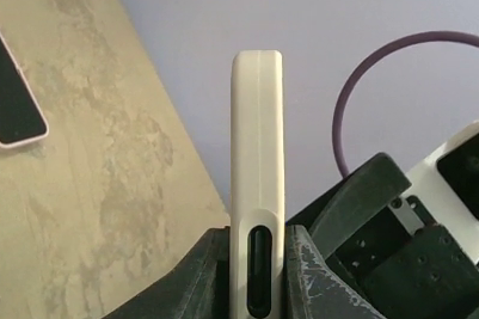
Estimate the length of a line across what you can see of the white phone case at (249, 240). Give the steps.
Actual size: about 1.1 cm
Edges: (231, 240), (283, 241)
Size in pixels = sqrt((283 - 231)^2 + (241 - 240)^2) = 52 px
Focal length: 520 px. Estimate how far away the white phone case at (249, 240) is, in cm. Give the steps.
Distance from the camera = focal length * actual size / size in pixels = 520 * 1.1 / 52 = 11.0 cm
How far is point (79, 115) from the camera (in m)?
0.542
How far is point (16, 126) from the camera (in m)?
0.425
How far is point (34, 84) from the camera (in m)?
0.492
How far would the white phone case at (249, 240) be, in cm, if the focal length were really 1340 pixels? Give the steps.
Distance from the camera = focal length * actual size / size in pixels = 1340 * 1.1 / 52 = 28.3 cm
